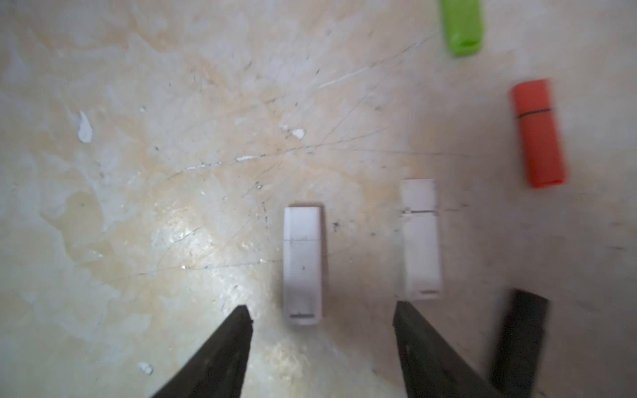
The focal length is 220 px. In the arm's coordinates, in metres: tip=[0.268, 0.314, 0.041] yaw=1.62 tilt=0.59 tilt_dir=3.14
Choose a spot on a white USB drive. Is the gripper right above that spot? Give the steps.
White USB drive: at (303, 265)
Spot straight below the gripper: (320, 302)
Gap right in the picture ≈ -0.010 m
Gap up in the picture ≈ 0.019 m
Picture right, in the arm's axes = (cos(yaw), sin(yaw)) = (cos(1.62), sin(1.62)) = (-0.049, 0.999)
Picture up, in the arm's axes = (-sin(yaw), cos(yaw)) = (-0.999, -0.049)
Move = gap right · picture right + gap up · picture up = -0.010 · (-0.049, 0.999) + 0.019 · (-0.999, -0.049) = (-0.018, -0.011) m
Goal = tip + move = (0.268, 0.314) + (-0.018, -0.011) = (0.250, 0.303) m
Distance to move = √((-0.018)² + (-0.011)²) = 0.021 m
Lined up (within 0.02 m)? 0.021 ≥ 0.02, so no
